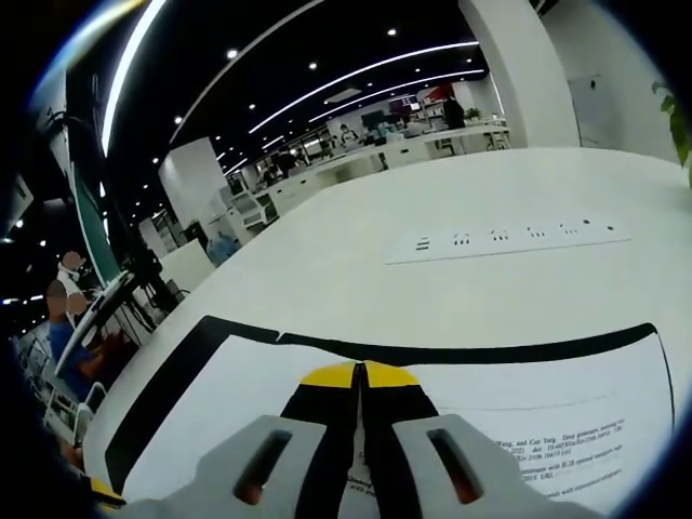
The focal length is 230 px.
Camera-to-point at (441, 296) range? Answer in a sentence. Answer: Seen from the camera, the point at (441, 296) lies at a depth of 16.1 centimetres.
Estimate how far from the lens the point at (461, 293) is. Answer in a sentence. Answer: The point at (461, 293) appears at a camera distance of 15.5 centimetres.
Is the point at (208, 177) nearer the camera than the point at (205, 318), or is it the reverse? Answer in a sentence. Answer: Comparing how far the point at (208, 177) and the point at (205, 318) are from the camera, the nearer is the point at (205, 318).
